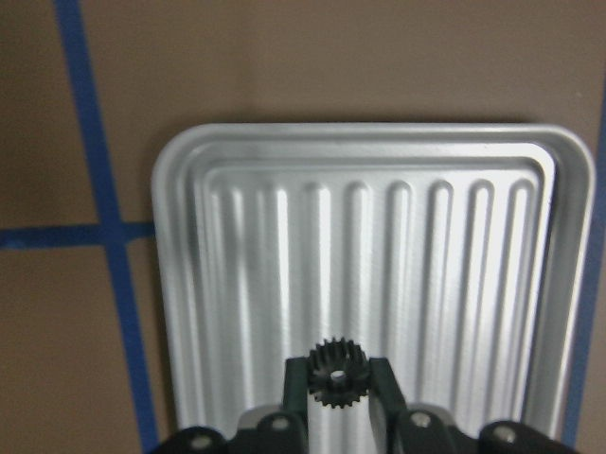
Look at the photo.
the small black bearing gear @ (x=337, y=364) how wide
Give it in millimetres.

20 millimetres.

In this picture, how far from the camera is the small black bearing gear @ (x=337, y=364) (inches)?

5.8 inches.

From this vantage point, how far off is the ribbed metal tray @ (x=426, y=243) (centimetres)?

21.5 centimetres.

